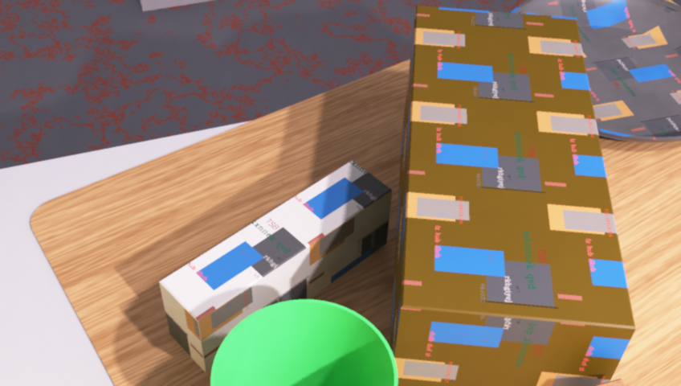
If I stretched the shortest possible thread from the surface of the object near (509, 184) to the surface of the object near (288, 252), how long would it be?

approximately 5mm

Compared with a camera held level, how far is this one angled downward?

approximately 46 deg

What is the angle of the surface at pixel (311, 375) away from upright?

approximately 10 deg

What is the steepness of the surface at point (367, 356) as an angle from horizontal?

approximately 81 deg

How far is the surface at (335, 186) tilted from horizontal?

approximately 0 deg

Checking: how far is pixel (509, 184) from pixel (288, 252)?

approximately 117mm

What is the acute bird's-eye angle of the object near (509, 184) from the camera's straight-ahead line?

approximately 4 deg

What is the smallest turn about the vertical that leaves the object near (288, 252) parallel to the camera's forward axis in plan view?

approximately 45 deg

